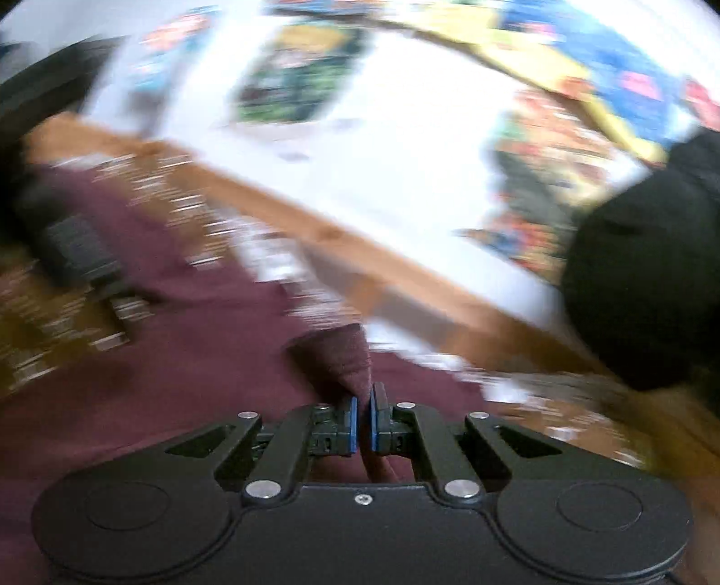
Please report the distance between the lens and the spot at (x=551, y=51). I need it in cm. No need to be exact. I'd say 50 centimeters.
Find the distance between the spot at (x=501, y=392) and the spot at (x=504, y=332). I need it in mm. 142 millimeters
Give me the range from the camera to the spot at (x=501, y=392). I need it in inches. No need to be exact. The depth is 16 inches.
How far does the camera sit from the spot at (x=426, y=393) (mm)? The depth is 349 millimeters.
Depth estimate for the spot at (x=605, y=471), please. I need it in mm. 50 millimeters or so.
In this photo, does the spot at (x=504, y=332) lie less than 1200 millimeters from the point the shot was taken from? Yes
